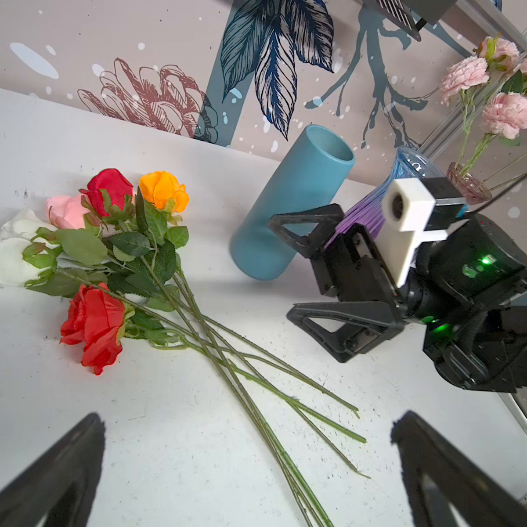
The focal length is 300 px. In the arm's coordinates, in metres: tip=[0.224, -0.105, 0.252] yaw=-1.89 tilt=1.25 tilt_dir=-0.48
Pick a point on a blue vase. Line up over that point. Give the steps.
Blue vase: at (302, 187)
Spot straight below the gripper: (126, 507)
Gap right in the image ~ 0.108 m
Gap up in the image ~ 0.275 m
Image right, in the arm's axes = (cos(yaw), sin(yaw)) = (cos(-1.89), sin(-1.89)) = (-0.314, -0.949)
Image up, in the arm's axes = (-sin(yaw), cos(yaw)) = (0.949, -0.314)
Move = gap right * image right + gap up * image up = 0.108 * (-0.314, -0.949) + 0.275 * (0.949, -0.314) = (0.227, -0.189) m
Goal = tip + move = (0.224, -0.105) + (0.227, -0.189) = (0.451, -0.294) m
Distance to move = sqrt(0.227**2 + (-0.189)**2) = 0.295 m
Lined up before the move (within 0.02 m)? 0.295 >= 0.02, so no
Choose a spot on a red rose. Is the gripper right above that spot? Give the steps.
Red rose: at (97, 312)
Spot straight below the gripper: (126, 507)
Gap right in the image ~ -0.070 m
Gap up in the image ~ 0.133 m
Image right, in the arm's axes = (cos(yaw), sin(yaw)) = (cos(-1.89), sin(-1.89)) = (-0.314, -0.949)
Image up, in the arm's axes = (-sin(yaw), cos(yaw)) = (0.949, -0.314)
Move = gap right * image right + gap up * image up = -0.070 * (-0.314, -0.949) + 0.133 * (0.949, -0.314) = (0.148, 0.025) m
Goal = tip + move = (0.224, -0.105) + (0.148, 0.025) = (0.372, -0.080) m
Distance to move = sqrt(0.148**2 + 0.025**2) = 0.150 m
Lined up (within 0.02 m)? 0.150 >= 0.02, so no
